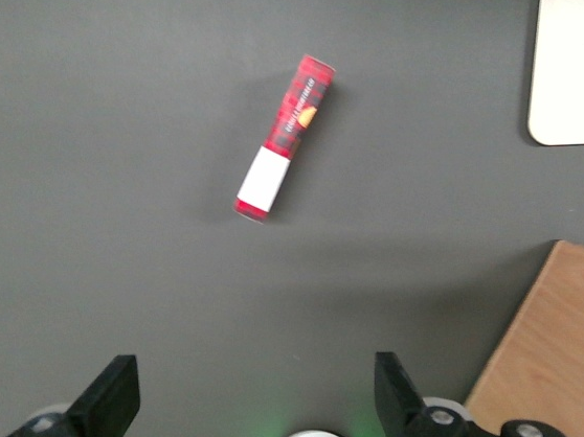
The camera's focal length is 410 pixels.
forward fingertip travel left to the box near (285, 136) (centimetres): 36.4
TCP line-up move for the box (centimetres; positive means left and up): -1.6, 10.5
